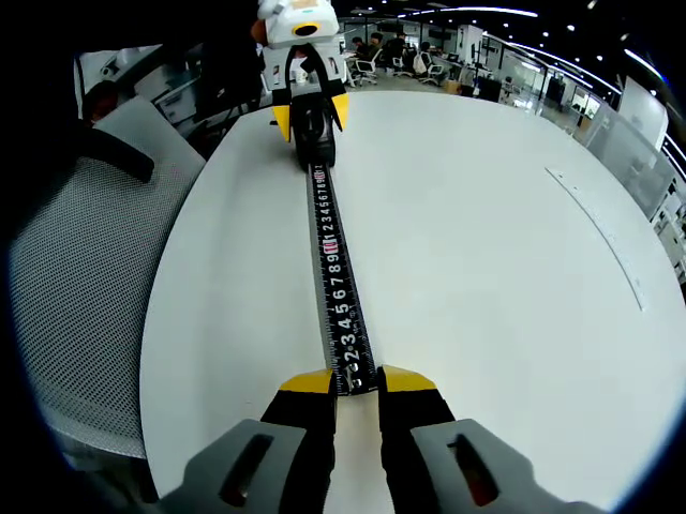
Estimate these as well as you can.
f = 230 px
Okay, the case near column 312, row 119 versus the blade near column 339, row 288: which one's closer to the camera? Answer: Depth-wise, of the case near column 312, row 119 and the blade near column 339, row 288, the nearer is the blade.
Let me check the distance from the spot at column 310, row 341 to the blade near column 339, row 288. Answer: Going straight from the spot at column 310, row 341 to the blade near column 339, row 288 covers 1.5 inches.
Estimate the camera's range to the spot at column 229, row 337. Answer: The distance from the camera to the spot at column 229, row 337 is 5.5 inches.
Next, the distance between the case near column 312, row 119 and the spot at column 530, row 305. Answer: The case near column 312, row 119 and the spot at column 530, row 305 are 10.6 inches apart.
